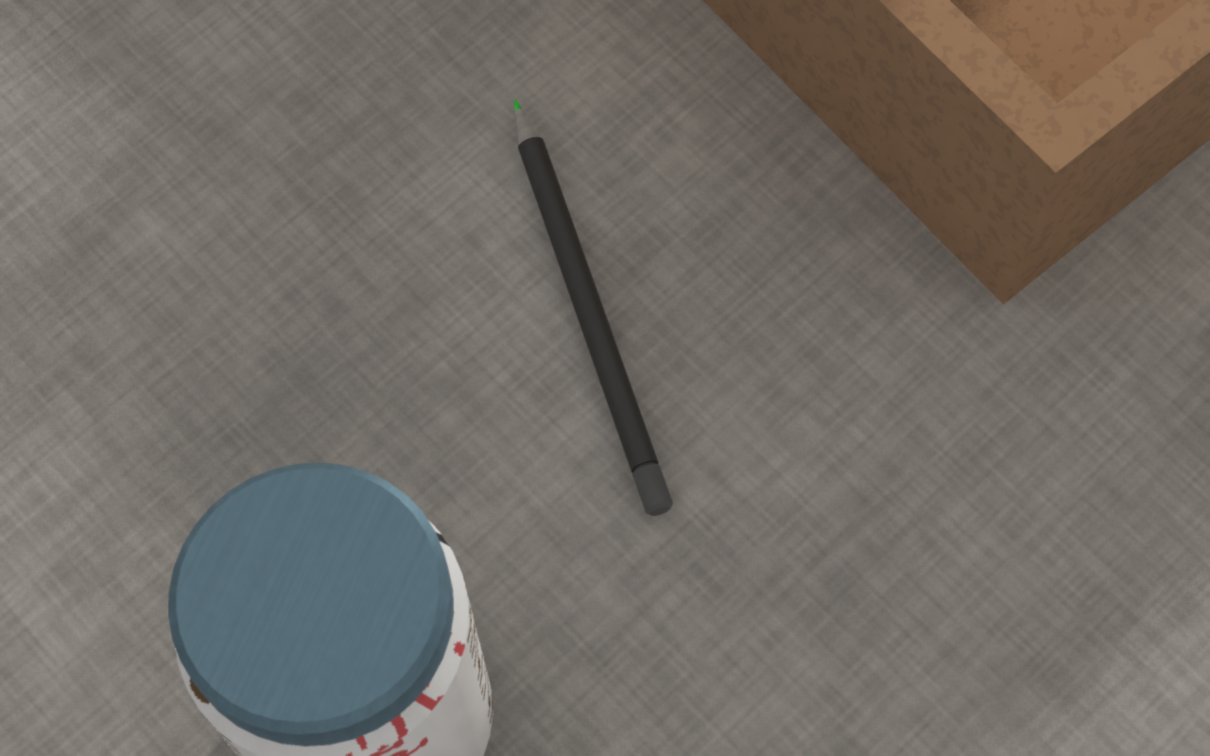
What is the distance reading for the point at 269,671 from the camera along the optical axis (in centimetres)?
41.1

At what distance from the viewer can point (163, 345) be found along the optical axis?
0.557 metres

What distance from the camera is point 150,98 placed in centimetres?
58.6

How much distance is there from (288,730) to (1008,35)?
0.986 feet

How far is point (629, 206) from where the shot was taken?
57.1cm

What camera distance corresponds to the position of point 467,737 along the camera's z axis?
476 mm

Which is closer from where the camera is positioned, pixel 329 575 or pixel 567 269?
pixel 329 575

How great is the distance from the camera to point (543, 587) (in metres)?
0.530

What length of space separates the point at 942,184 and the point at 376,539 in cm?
19.9

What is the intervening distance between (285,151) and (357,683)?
0.698ft

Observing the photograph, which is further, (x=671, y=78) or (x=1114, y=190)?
(x=671, y=78)

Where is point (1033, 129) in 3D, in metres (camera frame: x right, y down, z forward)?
(0.102, -0.059, 0.494)

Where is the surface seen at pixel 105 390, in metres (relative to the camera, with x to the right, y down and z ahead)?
(-0.132, 0.003, 0.552)

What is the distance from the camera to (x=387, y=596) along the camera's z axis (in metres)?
0.417

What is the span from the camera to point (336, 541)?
422 millimetres

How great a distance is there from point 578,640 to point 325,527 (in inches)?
4.70

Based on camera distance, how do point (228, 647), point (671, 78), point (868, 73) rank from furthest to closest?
point (671, 78) → point (868, 73) → point (228, 647)

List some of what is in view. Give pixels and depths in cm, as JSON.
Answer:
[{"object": "jar", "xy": [328, 622], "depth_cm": 41.5}]
